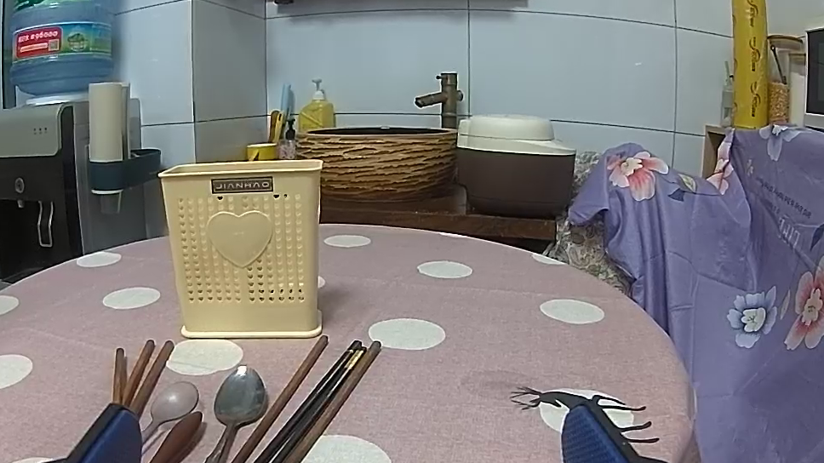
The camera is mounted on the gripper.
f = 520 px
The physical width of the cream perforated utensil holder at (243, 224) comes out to 13.1 centimetres.
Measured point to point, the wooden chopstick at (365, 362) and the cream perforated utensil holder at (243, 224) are 15.5 centimetres apart.
